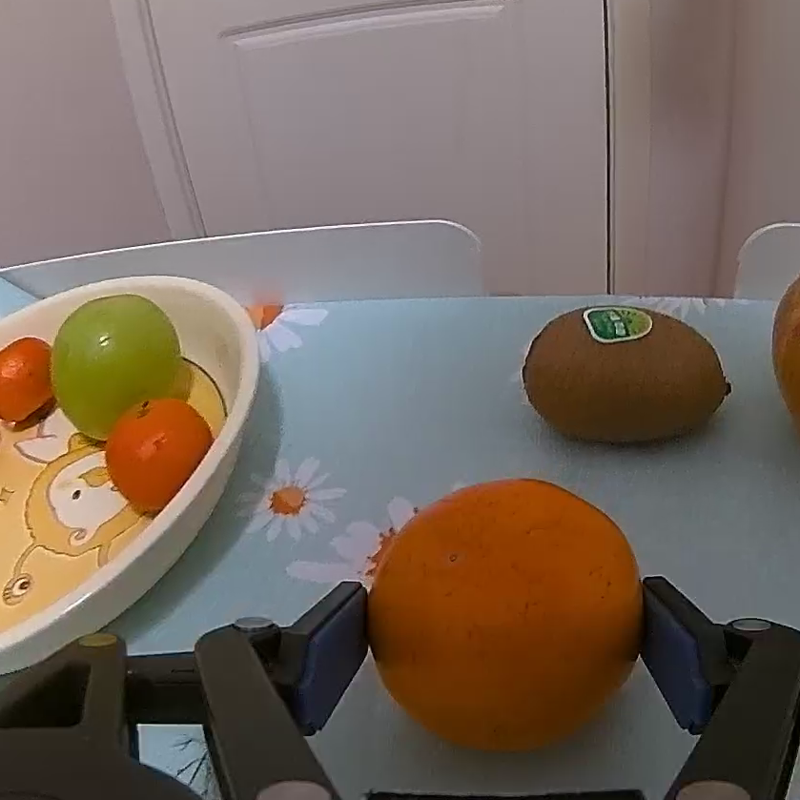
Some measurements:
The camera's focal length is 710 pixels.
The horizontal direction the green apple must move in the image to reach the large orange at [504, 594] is right.
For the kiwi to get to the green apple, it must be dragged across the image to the left.
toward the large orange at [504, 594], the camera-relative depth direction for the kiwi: closer
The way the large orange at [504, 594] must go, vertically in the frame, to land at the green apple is up.
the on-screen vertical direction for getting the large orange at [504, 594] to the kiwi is up
